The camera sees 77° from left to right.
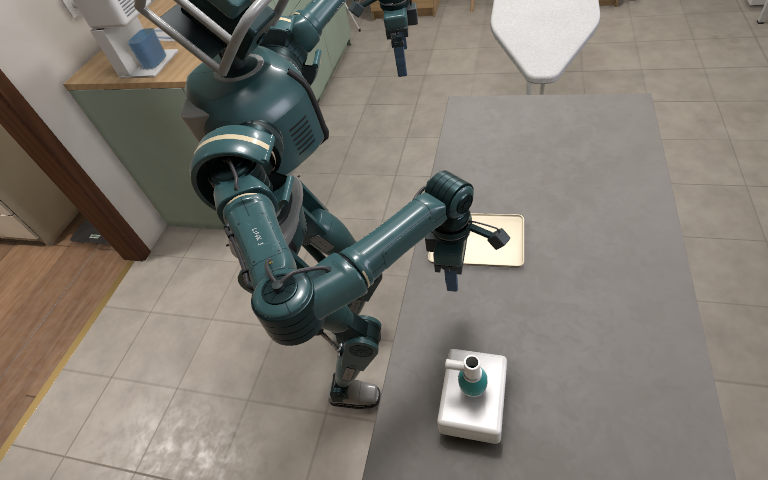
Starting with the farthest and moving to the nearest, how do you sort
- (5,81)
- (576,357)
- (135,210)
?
(135,210) > (5,81) > (576,357)

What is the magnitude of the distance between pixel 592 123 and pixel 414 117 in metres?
1.672

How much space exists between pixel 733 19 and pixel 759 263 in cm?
202.4

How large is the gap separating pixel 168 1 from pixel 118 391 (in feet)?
6.156

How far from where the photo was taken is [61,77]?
1997 millimetres

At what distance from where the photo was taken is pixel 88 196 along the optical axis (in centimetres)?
215.7

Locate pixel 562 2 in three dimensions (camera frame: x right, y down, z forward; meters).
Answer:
(0.658, -0.876, 1.778)

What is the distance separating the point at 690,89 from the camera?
2.703 meters

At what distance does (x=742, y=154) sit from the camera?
7.639ft

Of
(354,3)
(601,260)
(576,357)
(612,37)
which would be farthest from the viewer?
(612,37)

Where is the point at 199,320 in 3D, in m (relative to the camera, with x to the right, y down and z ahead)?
(-0.841, 0.367, 2.198)

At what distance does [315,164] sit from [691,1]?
9.248ft

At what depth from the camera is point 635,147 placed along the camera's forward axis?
4.216 feet

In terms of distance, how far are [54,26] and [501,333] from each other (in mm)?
2127

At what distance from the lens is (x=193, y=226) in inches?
102.46

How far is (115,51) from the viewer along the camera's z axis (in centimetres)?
184.6

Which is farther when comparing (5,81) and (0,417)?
(0,417)

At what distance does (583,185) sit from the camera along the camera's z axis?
4.024ft

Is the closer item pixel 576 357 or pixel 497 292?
pixel 576 357

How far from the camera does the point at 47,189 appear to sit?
2.660 m

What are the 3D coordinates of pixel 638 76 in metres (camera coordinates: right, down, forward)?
(1.506, -0.968, 2.855)

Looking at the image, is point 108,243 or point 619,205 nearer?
point 619,205

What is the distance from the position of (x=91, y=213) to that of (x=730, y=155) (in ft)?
10.028
